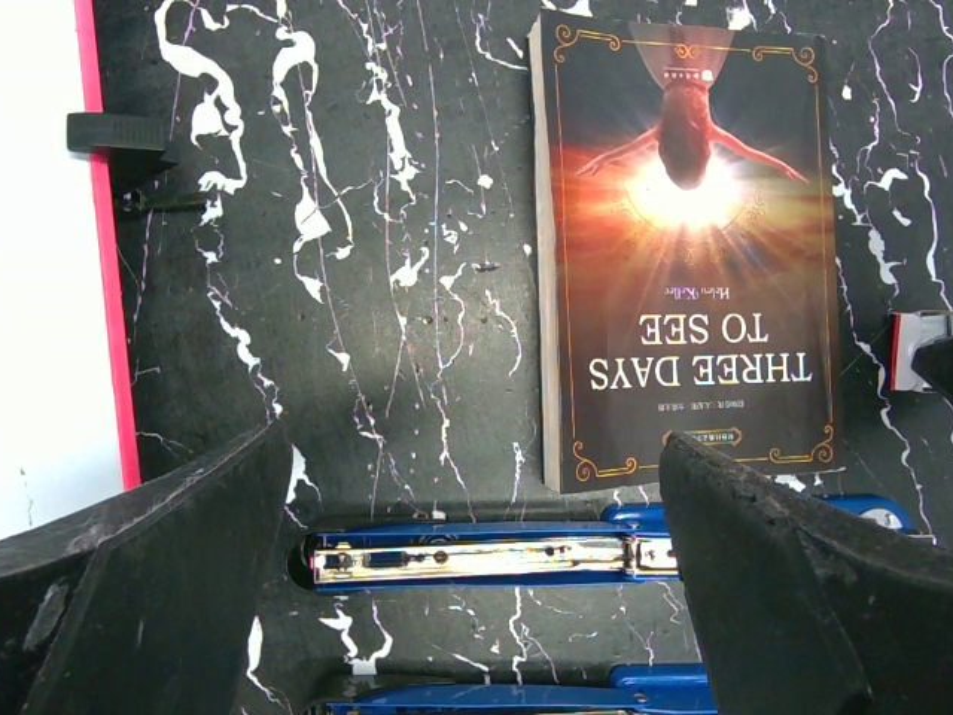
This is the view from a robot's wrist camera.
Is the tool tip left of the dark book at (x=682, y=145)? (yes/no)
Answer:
yes
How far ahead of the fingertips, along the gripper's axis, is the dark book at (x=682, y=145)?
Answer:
18.2 cm more.
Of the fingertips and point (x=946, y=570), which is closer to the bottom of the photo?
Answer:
Point (x=946, y=570) is closer to the bottom edge than the fingertips.
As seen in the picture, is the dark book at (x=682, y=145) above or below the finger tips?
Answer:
The dark book at (x=682, y=145) appears above the finger tips in the picture.
